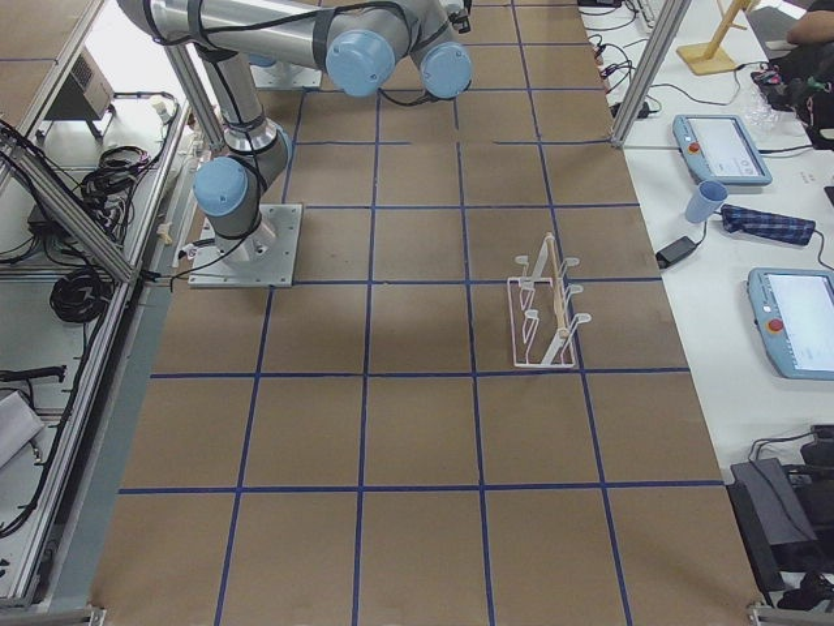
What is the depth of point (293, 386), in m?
1.05
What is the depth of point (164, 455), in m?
0.98
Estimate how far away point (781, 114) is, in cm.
154.5
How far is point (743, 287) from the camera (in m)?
1.25
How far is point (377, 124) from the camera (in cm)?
145.5
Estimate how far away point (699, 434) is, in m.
0.99
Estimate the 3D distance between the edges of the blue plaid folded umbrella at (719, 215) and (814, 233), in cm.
23.8
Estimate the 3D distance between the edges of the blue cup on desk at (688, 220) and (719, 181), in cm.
12.5
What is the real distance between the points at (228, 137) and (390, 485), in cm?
82.0
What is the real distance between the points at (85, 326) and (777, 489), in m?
2.19
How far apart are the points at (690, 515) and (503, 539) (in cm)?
35.9
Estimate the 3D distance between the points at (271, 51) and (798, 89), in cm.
172.5
